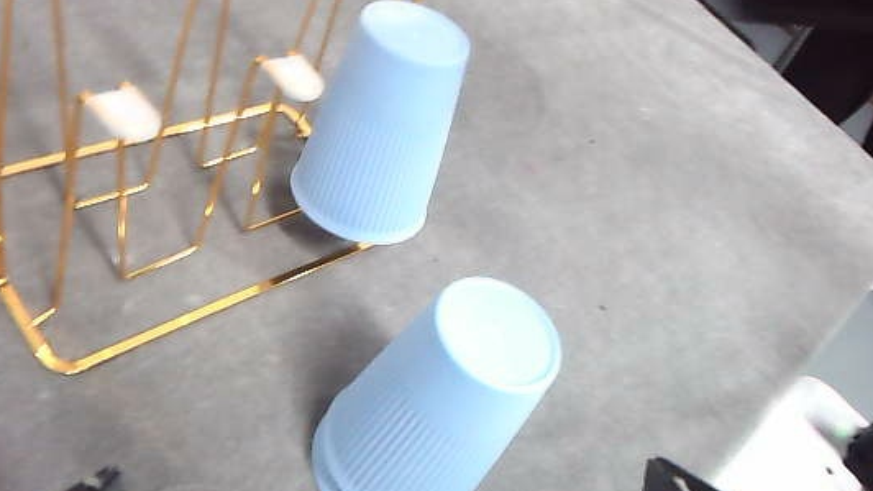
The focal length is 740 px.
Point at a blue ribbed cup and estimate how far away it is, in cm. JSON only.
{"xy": [368, 165], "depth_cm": 38.4}
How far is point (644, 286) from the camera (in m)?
0.560
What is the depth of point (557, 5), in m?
0.766
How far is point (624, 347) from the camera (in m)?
0.513
